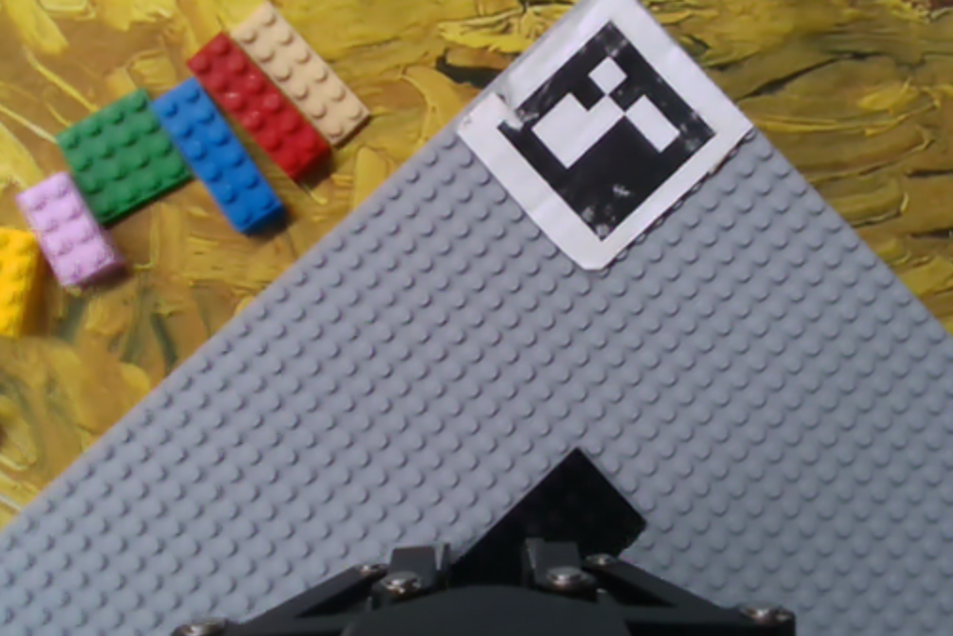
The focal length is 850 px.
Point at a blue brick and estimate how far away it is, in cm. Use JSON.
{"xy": [204, 139], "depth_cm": 26.8}
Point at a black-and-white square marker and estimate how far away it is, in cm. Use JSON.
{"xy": [604, 126], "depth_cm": 27.8}
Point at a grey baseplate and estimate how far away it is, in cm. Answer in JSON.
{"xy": [849, 488], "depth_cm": 27.5}
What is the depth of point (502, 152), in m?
0.278
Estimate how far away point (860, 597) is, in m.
0.273
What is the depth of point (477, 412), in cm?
27.4
